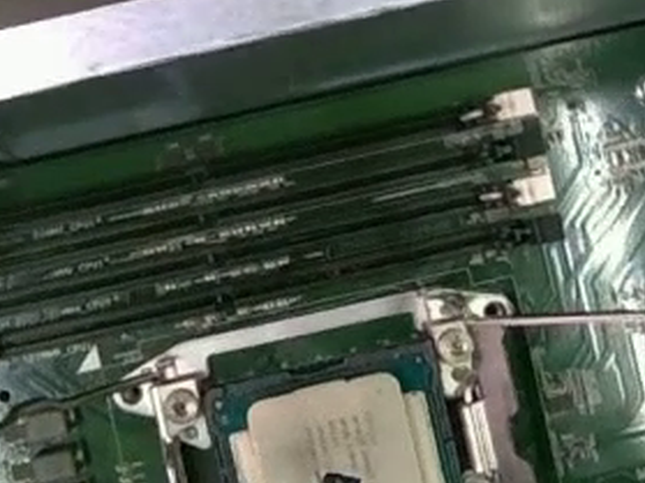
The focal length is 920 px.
- Is the surface at (424, 40) nearer the camera than the surface at (183, 470), or is it the reverse?
- the surface at (424, 40)
- Report the point-to-point distance between the surface at (424, 40) and the surface at (643, 400).
- about 115 mm
- Estimate the distance from the camera to the surface at (354, 382).
- about 232 mm
- I need to know: is the surface at (500, 223) over 150 mm from the camera? Reply YES or NO.
- YES
- i need the depth for the surface at (114, 315)
- about 236 mm
- For this image, determine the depth of the surface at (428, 54).
- about 221 mm
